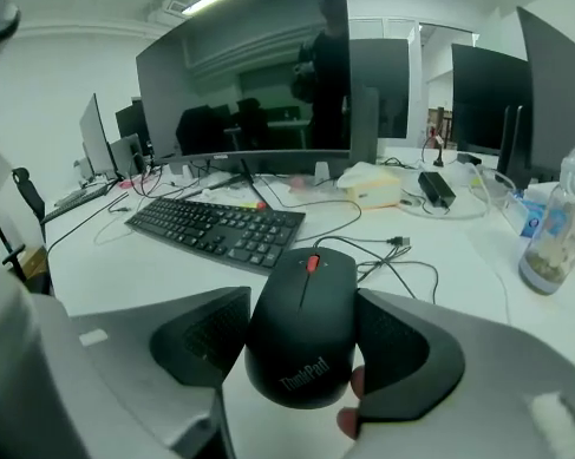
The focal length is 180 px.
**I'd like to know how much farther the surface at column 383, row 63 is than the surface at column 248, row 292 from where the camera is. Reply in plain English.**
By about 0.271 m.

**From the viewpoint of this shot, is the keyboard at column 217, row 229 under 0.19 m away?**
No

**What's the camera's distance to the surface at column 242, row 237? Reply in plain English.**
It's 0.272 m away.

**Kindly provide the distance between the surface at column 403, row 249 and the keyboard at column 217, row 229. Reply in plain English.**
Just about 0.297 m.

